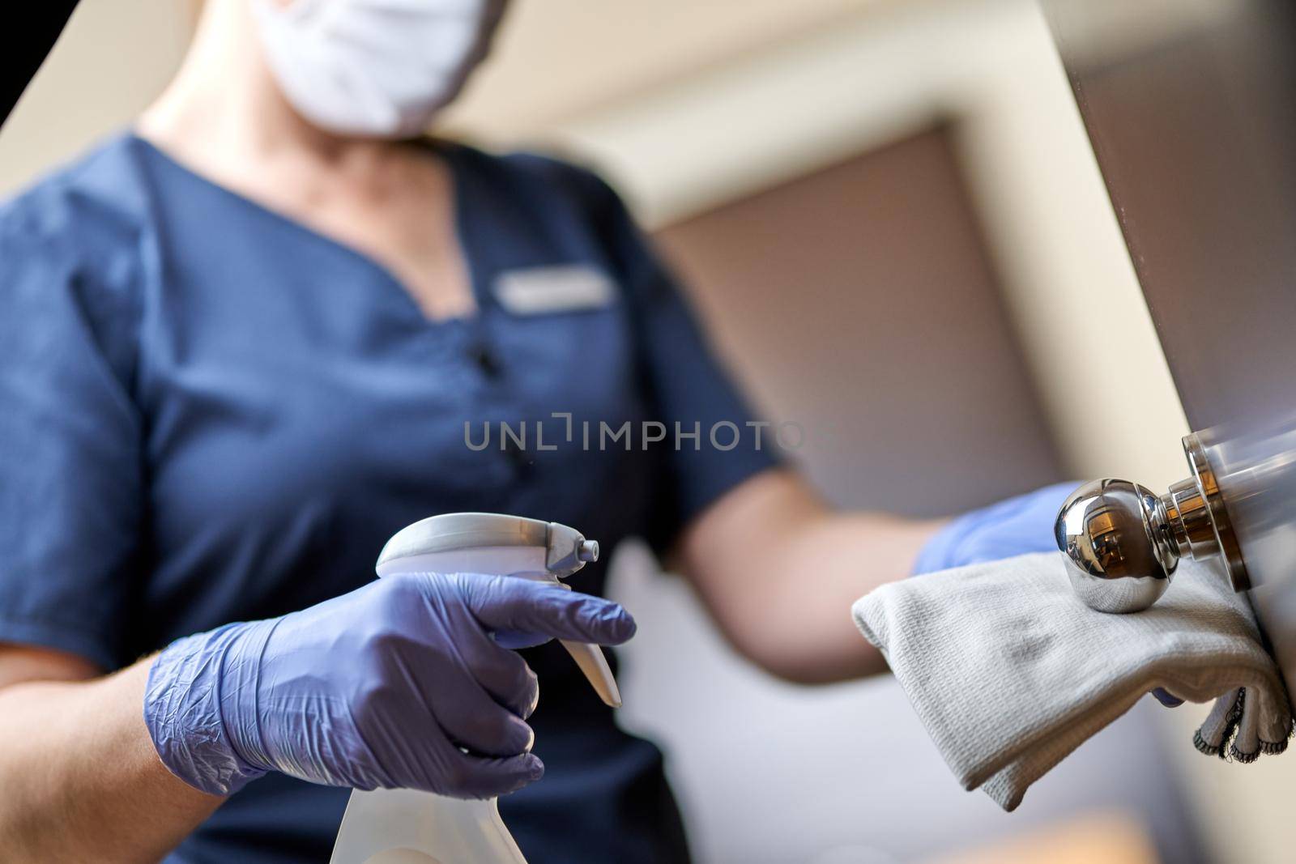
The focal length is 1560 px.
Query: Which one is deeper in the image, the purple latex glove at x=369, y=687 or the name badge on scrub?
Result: The name badge on scrub
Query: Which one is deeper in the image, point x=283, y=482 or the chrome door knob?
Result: Point x=283, y=482
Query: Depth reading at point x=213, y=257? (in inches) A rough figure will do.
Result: Around 31 inches
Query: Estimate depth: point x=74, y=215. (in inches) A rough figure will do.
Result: Around 30 inches
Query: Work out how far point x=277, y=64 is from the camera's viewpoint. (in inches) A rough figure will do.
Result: Around 33 inches
